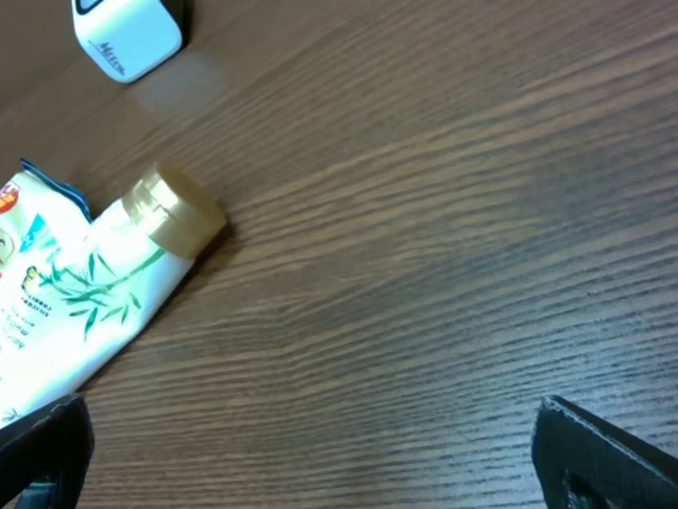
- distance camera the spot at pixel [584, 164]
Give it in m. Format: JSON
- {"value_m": 0.174}
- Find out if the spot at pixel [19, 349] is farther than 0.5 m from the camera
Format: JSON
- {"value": false}
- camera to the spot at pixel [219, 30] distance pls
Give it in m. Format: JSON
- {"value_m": 0.389}
